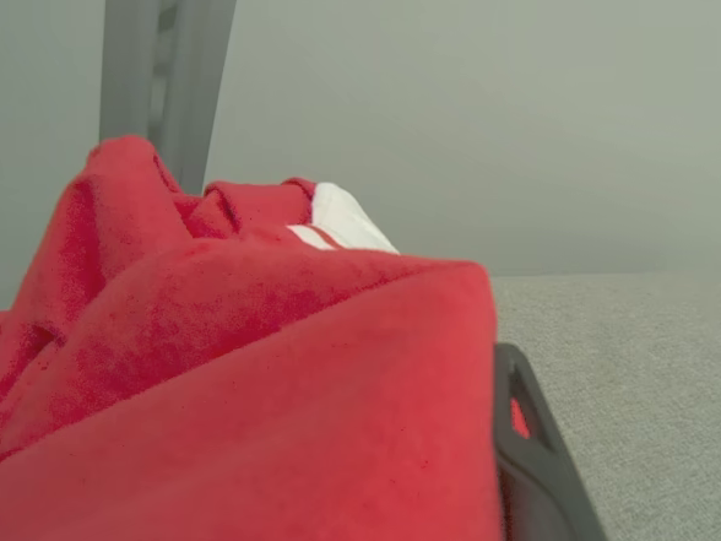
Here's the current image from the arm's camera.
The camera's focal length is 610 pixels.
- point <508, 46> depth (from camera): 21.9 inches.
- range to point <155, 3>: 17.6 inches.
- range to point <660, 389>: 12.1 inches.
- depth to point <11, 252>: 20.4 inches.
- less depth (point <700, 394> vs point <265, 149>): Point <700, 394>.
